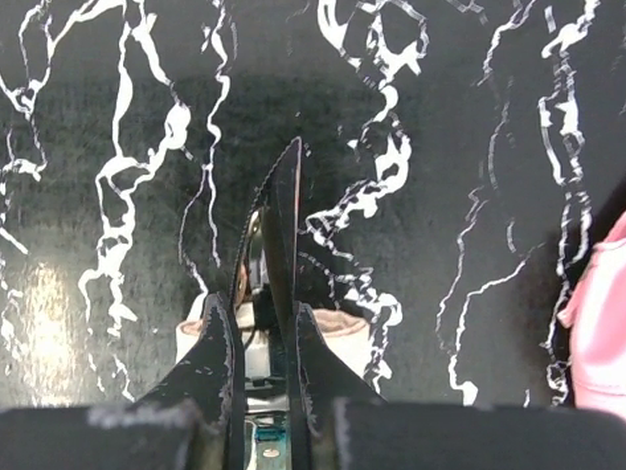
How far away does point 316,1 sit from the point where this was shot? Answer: About 24.6 centimeters from the camera.
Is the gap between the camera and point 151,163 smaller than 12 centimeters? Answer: no
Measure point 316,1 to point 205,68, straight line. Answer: About 6.1 centimeters.
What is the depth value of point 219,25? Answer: I'd estimate 24.1 centimeters.
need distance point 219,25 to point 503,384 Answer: About 23.1 centimeters.
